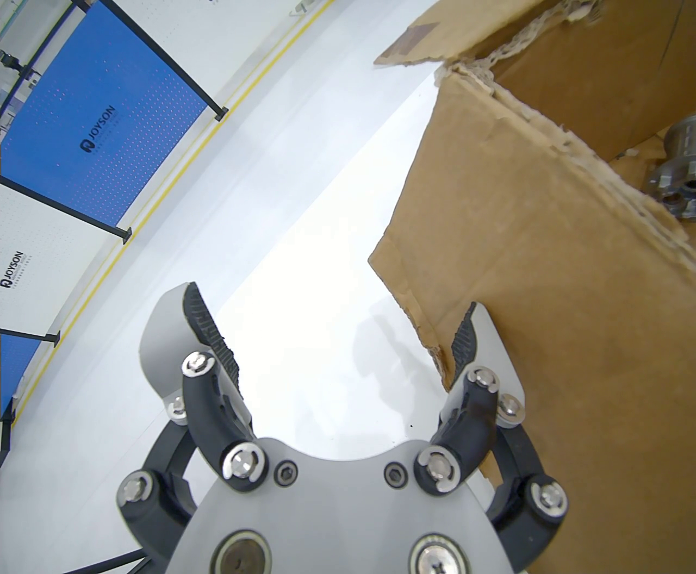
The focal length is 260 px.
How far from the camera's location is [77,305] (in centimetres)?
240.9

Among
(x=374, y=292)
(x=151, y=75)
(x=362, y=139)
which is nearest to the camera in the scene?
(x=374, y=292)

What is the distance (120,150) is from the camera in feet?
6.451

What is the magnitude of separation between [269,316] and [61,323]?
11.265ft

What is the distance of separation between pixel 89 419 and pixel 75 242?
153.1cm

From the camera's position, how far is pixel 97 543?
4.437 ft

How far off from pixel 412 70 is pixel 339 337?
1670 millimetres

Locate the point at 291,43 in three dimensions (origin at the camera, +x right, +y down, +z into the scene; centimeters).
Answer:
(-37.8, -206.7, 204.4)

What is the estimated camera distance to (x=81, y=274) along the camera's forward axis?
2.342 m

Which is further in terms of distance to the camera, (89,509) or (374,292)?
(89,509)

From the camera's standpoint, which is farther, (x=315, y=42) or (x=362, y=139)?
(x=315, y=42)

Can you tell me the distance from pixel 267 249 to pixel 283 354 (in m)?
1.198

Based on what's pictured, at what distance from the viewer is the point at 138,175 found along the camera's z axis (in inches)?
83.72

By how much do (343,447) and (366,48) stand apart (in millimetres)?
2157

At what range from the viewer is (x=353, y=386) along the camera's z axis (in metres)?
0.247

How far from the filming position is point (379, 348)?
0.815 feet

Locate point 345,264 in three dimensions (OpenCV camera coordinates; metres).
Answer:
(0.009, -0.031, 0.295)

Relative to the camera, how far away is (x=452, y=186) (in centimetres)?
12.2

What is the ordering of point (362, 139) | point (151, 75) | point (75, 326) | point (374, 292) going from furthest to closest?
point (75, 326)
point (151, 75)
point (362, 139)
point (374, 292)

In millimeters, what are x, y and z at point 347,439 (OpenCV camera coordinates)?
(9, 133, 233)

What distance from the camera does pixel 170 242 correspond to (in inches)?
75.13

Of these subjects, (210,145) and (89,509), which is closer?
(89,509)

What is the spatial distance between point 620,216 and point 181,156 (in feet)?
9.344
